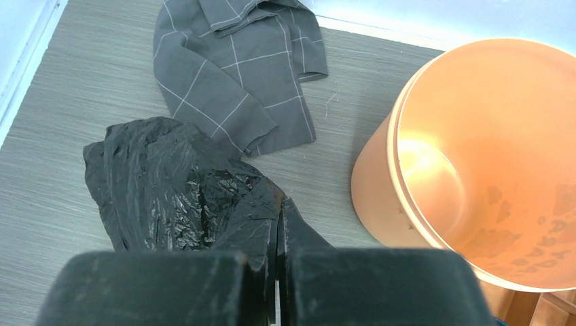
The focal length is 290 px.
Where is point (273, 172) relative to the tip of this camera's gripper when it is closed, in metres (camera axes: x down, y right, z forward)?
(-0.009, -0.016, 0.354)

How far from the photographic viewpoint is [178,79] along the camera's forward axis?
49.1cm

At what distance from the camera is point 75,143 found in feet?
1.673

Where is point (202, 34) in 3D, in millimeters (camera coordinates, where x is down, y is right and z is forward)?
(-239, -148, 529)

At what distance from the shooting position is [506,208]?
41.0 centimetres

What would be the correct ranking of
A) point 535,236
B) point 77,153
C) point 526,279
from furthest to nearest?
1. point 77,153
2. point 535,236
3. point 526,279

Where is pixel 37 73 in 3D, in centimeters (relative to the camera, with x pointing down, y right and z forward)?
(-17.3, -45.9, 53.9)

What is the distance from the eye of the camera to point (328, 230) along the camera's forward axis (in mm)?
482

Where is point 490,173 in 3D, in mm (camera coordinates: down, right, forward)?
(11, 314, 442)

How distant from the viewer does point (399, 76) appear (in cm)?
54.9

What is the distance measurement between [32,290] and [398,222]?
0.550 metres

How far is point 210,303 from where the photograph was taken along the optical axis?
31mm

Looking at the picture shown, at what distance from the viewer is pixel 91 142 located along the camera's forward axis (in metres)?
0.510

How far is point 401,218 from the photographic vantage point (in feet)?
0.925

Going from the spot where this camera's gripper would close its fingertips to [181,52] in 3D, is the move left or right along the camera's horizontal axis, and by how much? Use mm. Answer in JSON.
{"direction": "left", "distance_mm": 166}

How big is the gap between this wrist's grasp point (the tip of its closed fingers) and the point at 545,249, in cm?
33.5

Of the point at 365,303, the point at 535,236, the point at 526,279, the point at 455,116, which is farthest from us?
the point at 455,116

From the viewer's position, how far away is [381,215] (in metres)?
0.346

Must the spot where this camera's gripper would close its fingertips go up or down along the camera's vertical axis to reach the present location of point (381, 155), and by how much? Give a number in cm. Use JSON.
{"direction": "up", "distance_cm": 3.0}

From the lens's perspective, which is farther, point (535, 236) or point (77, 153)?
point (77, 153)

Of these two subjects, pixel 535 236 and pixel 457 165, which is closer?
pixel 535 236

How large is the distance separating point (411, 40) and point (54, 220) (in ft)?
2.344

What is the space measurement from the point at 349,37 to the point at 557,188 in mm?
405

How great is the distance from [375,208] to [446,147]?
0.237m

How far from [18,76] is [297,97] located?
51.9 cm

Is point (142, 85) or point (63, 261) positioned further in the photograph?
point (142, 85)

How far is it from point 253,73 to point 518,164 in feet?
1.388
